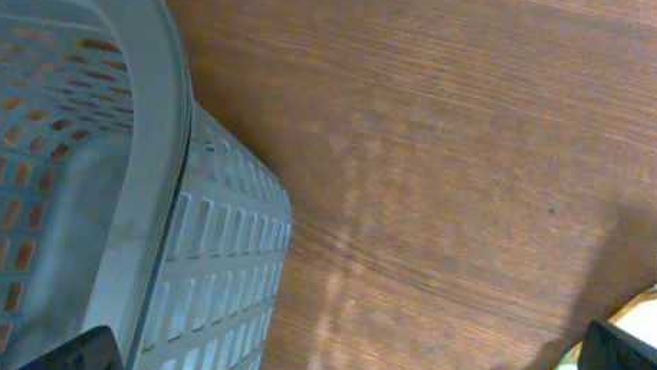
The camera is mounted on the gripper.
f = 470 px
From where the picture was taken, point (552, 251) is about 36.9 centimeters away.
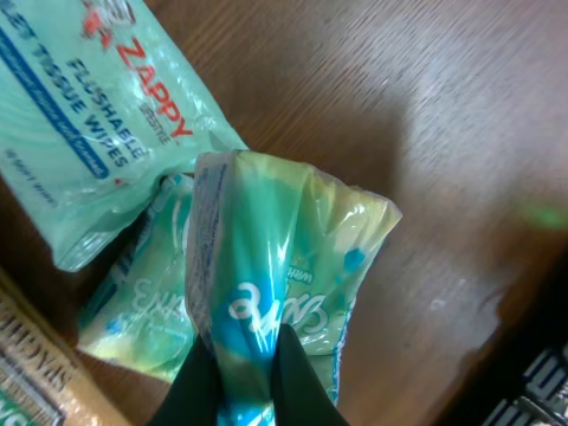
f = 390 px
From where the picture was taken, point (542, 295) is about 29.9 centimeters away.
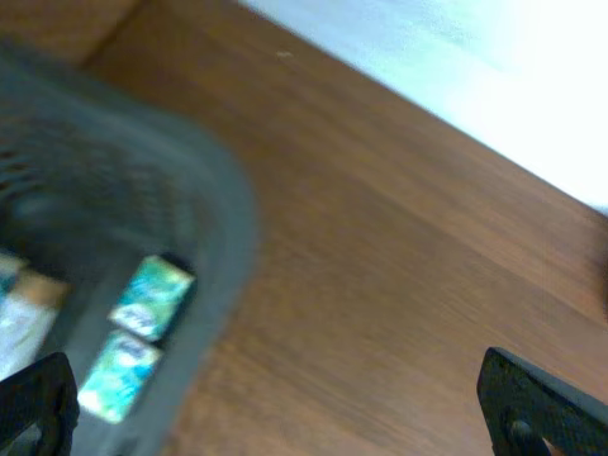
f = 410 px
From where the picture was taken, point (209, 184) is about 22.3 centimeters away.
